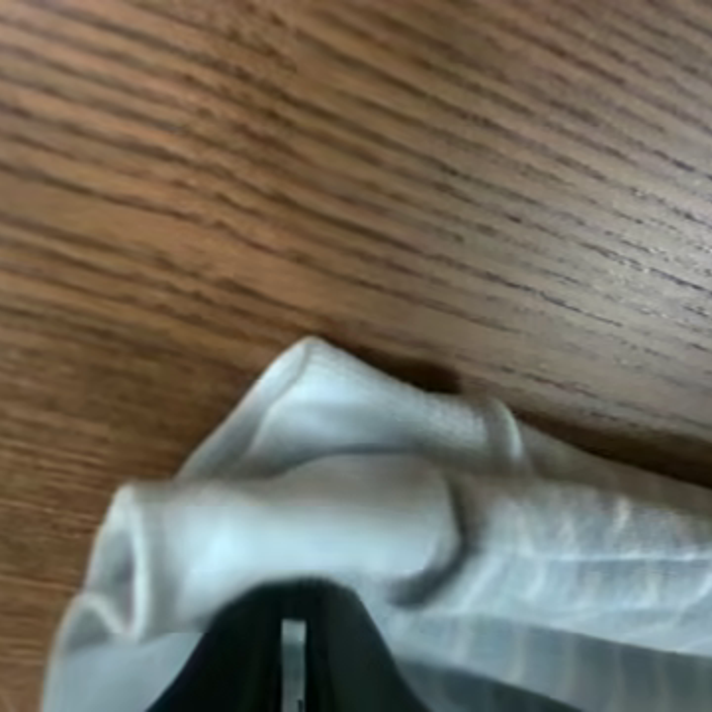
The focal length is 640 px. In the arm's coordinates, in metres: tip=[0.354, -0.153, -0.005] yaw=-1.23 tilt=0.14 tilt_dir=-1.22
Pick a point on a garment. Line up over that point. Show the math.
Garment: pixel (566, 576)
Going straight down, the gripper lands at: (286, 549)
Error right in the image ≈ 0.046 m
Error up in the image ≈ -0.007 m
Image right, in the arm's axes = (cos(yaw), sin(yaw)) = (cos(-1.23), sin(-1.23)) = (0.334, -0.942)
Image up, in the arm's axes = (-sin(yaw), cos(yaw)) = (0.942, 0.334)
Move = error right × image right + error up × image up = 0.046 × (0.334, -0.942) + (-0.007) × (0.942, 0.334) = (0.009, -0.046) m
New position = tip + move = (0.354, -0.153) + (0.009, -0.046) = (0.363, -0.199) m
Distance to move = √(0.009² + (-0.046)²) = 0.047 m
Already lined up (within 0.02 m)? 0.047 ≥ 0.02, so no
